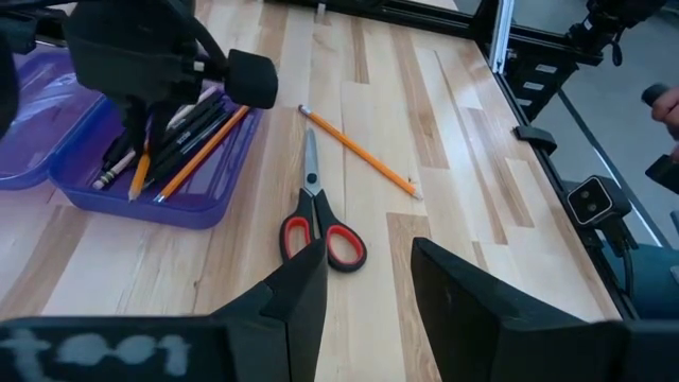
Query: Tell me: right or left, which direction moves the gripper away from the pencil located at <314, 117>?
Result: right
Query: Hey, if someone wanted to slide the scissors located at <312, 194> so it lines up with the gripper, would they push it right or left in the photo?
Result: right
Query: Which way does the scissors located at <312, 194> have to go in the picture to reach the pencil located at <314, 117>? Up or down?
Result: up
